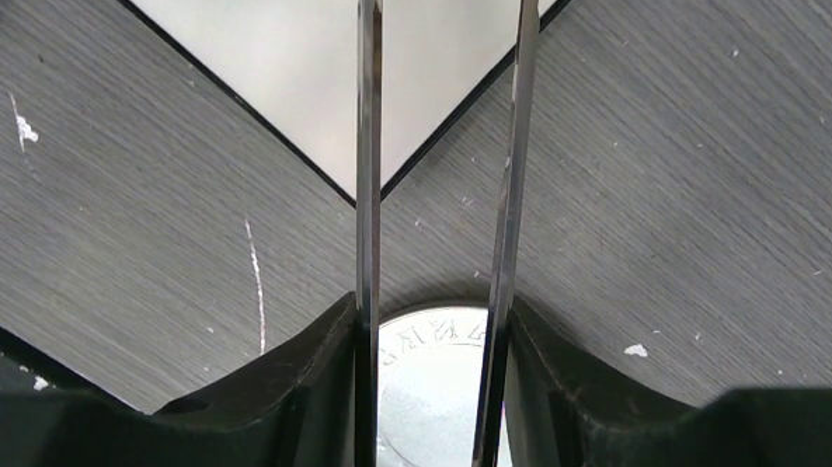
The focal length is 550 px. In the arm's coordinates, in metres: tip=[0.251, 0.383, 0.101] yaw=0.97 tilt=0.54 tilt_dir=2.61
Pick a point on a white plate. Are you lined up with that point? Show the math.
White plate: pixel (275, 37)
Spot straight below the gripper: (444, 214)
Offset right in the picture ≈ -0.058 m
Offset up in the picture ≈ 0.069 m
Picture right, in the arm's axes = (cos(yaw), sin(yaw)) = (cos(0.97), sin(0.97)) = (0.565, 0.825)
Picture up, in the arm's axes = (-sin(yaw), cos(yaw)) = (-0.825, 0.565)
Move = offset right × picture right + offset up × picture up = -0.058 × (0.565, 0.825) + 0.069 × (-0.825, 0.565) = (-0.090, -0.009) m
Goal = tip + move = (0.251, 0.383) + (-0.090, -0.009) = (0.161, 0.374) m
Length of the move = √((-0.090)² + (-0.009)²) = 0.090 m
Lined up (within 0.02 m)? 0.090 ≥ 0.02, so no
